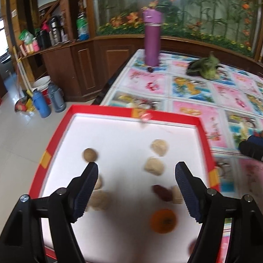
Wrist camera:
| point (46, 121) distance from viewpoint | 139.2 centimetres. |
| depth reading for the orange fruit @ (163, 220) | 13.0 centimetres. |
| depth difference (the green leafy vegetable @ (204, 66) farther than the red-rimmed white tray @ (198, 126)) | 12.7 centimetres. |
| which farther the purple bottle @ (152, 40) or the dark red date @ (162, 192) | The purple bottle. |
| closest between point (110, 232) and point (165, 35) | Point (110, 232). |
